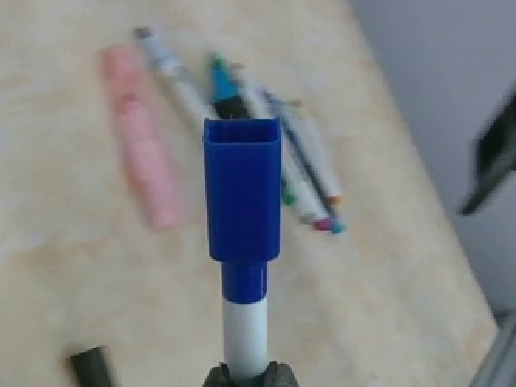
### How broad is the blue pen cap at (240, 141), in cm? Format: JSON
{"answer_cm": 1.3}

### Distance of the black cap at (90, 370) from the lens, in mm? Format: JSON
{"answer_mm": 292}

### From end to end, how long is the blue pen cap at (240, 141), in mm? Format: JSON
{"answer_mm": 34}

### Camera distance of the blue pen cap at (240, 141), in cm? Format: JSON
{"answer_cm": 11.9}

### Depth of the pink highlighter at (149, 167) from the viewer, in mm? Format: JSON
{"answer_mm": 360}

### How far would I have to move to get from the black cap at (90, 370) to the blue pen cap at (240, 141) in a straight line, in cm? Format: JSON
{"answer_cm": 19.6}

